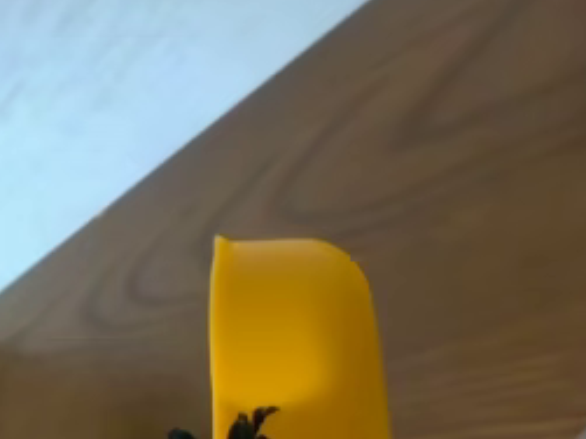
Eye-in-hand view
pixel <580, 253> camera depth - 30.8 cm
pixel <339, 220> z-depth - 42.9 cm
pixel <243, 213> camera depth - 51.1 cm
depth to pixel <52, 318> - 74.7 cm
